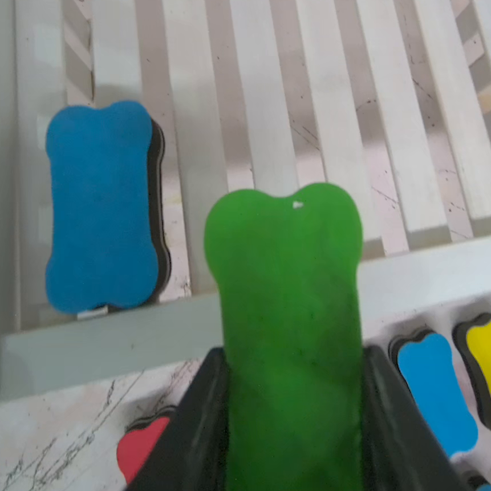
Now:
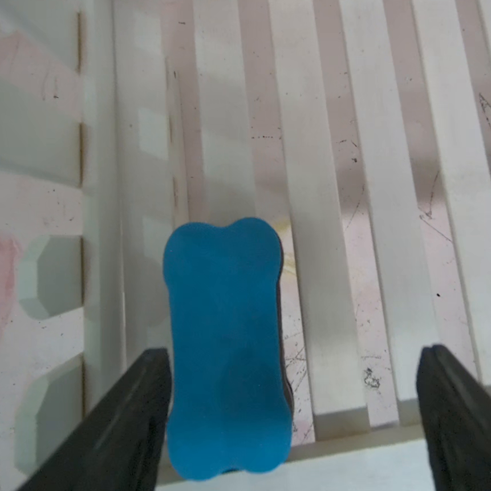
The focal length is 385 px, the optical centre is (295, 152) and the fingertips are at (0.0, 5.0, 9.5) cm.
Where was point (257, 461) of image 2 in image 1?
[124, 295]
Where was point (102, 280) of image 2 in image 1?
out of view
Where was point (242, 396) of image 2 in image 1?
[113, 242]
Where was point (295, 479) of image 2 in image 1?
[164, 316]
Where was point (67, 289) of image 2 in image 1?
out of view
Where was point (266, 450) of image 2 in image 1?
[133, 287]
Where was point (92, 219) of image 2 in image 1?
out of view
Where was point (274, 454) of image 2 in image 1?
[140, 290]
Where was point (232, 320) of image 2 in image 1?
[107, 182]
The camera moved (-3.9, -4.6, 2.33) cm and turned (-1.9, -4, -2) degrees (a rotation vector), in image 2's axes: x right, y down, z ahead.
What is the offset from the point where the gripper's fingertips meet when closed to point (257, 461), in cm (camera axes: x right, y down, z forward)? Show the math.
Same point in image 1: (124, 295)
Lens distortion: small
Corrected for the turn = (124, 295) rotated by (1.9, 4, 2) degrees = (153, 272)
Shift in y = 272 − 461 = -189 px
Pixels from centre = 272 − 152 = 120 px
Depth = (focal length × move down − pixels from centre × move ahead) ÷ shift = (385 × (-4.6) − 120 × 2.33) ÷ (-189) = (-1771 − 279.6) ÷ (-189) = -2050.6 ÷ (-189) = 10.8 cm
Right of the camera ≈ -1.1 cm
Down from the camera ≈ 8.1 cm
From the fingertips = (right, down, depth) − fingertips = (-1.1, 8.1, 10.8) − (0.0, 5.0, 9.5) = (-1.1, 3.1, 1.3) cm
Between the fingers? no
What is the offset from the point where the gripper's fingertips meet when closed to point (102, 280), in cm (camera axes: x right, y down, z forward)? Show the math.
Same point in image 1: out of view, so can't triangulate
Depth by eye ≈ 12.6 cm
Right of the camera ≈ -6.3 cm
Down from the camera ≈ 3.9 cm
From the fingertips = (right, down, depth) − fingertips = (-6.3, 3.9, 12.6) − (0.0, 5.0, 9.5) = (-6.3, -1.1, 3.1) cm
Between the fingers? no
